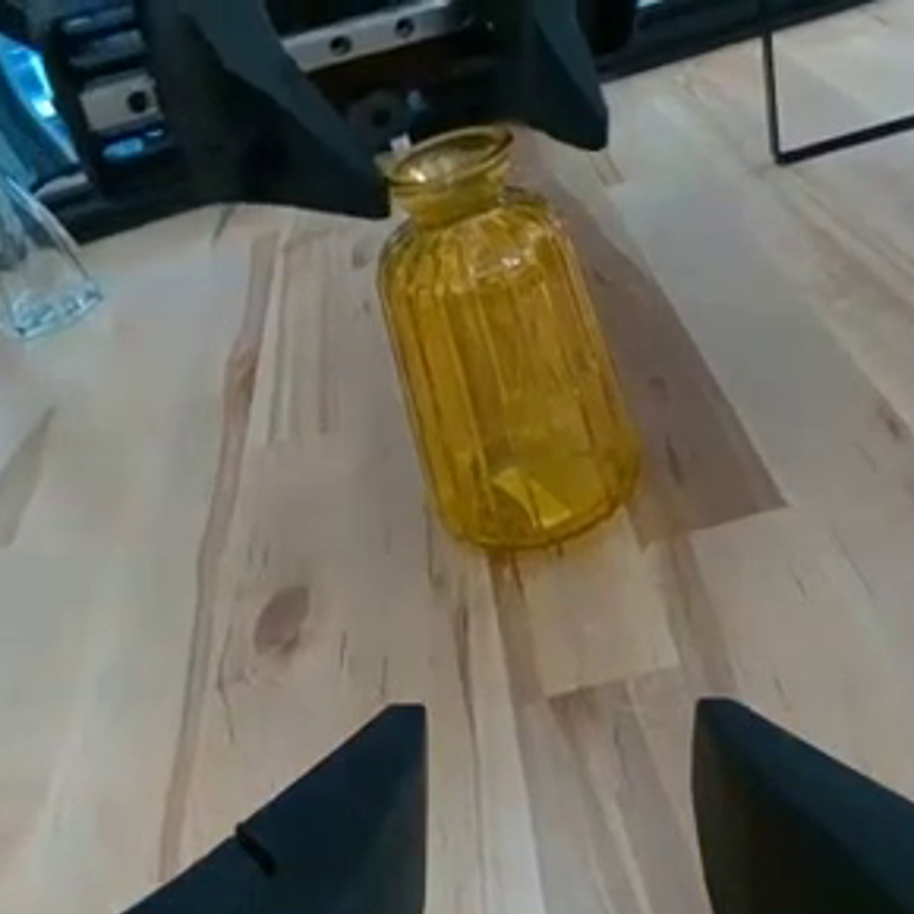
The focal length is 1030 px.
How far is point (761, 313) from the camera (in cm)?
38.0
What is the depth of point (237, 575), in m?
0.341
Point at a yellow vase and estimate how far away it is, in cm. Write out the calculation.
Position in the image: (505, 373)
Opposite edges: (426, 144), (558, 539)
Apparent span = sqrt((558 - 426)^2 + (539 - 144)^2) = 416 px
Real span: about 11.4 cm
Distance from the camera = focal length * real span / apparent span = 1030 * 11.4 / 416 = 28.2 cm
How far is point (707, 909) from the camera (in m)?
0.207
